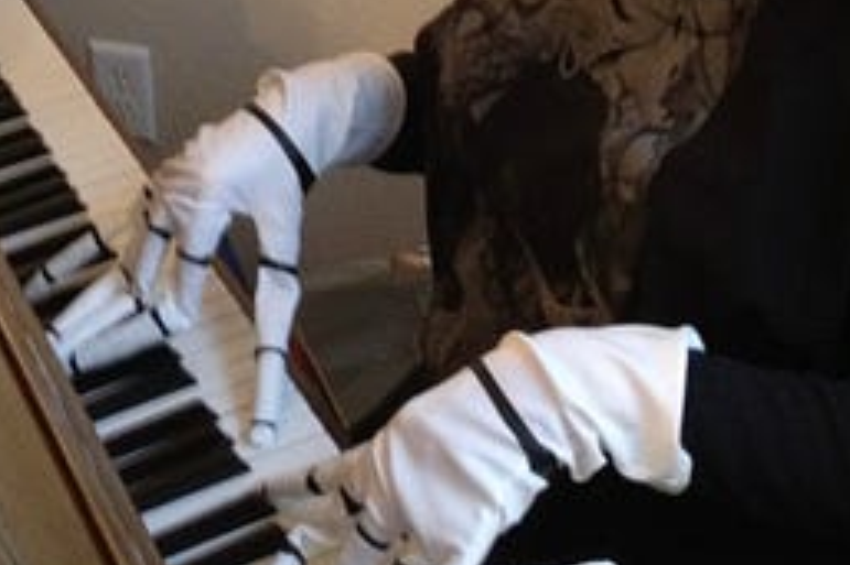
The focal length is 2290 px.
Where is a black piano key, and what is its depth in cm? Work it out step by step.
Pixel: (213, 523)
Opposite edges: (160, 546), (269, 503)
Size in pixels = √((269 - 160)² + (546 - 503)²) = 117 px
Real size ≈ 6.4 cm
Depth = focal length · real size / size in pixels = 2290 · 6.4 / 117 = 125.3 cm
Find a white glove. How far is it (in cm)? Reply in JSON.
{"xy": [458, 510], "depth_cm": 113.0}
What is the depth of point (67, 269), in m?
1.44
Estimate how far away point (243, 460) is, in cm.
129.0
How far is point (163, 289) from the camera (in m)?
1.38
